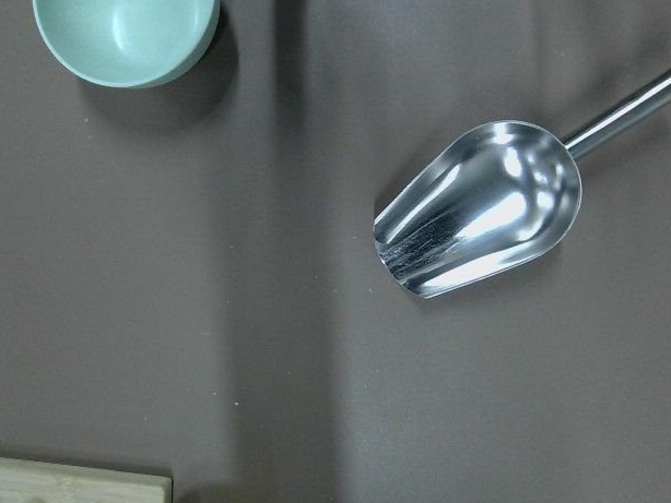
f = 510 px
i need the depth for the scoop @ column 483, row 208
Approx. 0.362 m.
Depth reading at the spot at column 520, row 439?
Approx. 0.387 m.
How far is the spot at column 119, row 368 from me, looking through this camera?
Approx. 0.422 m.
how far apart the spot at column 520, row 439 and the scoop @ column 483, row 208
Approx. 0.180 m.
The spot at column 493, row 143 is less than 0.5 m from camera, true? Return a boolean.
True
